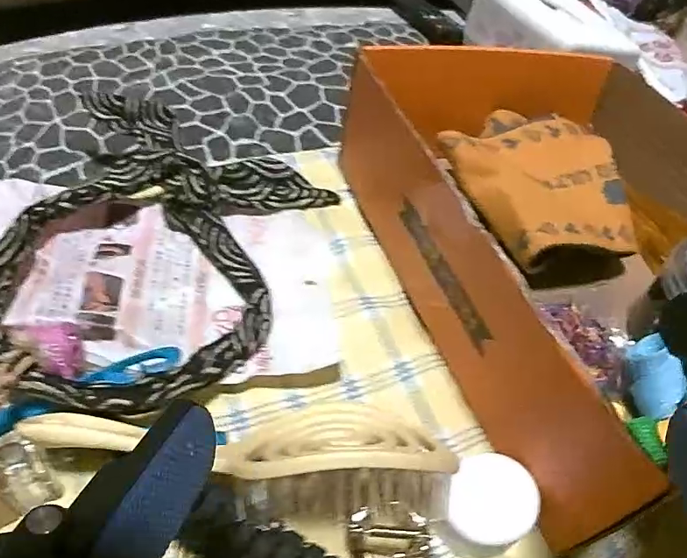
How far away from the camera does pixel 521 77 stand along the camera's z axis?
0.373m

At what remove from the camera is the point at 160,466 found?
93 mm

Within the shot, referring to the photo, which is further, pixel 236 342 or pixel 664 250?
pixel 664 250

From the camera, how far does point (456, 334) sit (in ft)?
0.856

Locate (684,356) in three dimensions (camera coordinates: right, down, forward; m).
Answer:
(0.094, 0.023, 0.128)

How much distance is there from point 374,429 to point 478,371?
6.1cm

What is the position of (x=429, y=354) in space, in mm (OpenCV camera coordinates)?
(46, 41, 287)

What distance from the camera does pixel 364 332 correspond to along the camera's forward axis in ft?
0.960

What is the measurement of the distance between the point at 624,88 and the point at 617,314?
8.10 inches

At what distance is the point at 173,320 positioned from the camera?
10.95 inches

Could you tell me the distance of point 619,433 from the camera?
0.527 feet

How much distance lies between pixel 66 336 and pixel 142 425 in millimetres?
55

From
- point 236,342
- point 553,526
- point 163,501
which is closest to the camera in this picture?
point 163,501

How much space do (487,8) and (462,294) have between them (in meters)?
0.399

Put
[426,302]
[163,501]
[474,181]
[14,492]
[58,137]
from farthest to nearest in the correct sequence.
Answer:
[58,137] > [474,181] > [426,302] > [14,492] > [163,501]

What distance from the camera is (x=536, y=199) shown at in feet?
1.039

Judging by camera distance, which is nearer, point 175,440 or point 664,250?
point 175,440

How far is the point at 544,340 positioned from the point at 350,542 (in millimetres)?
113

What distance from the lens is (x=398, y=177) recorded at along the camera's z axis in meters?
0.288

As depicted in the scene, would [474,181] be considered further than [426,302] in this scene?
Yes

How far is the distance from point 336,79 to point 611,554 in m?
0.440

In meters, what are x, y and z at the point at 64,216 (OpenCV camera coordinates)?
(-0.162, -0.033, 0.280)

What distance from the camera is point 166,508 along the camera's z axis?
0.304ft
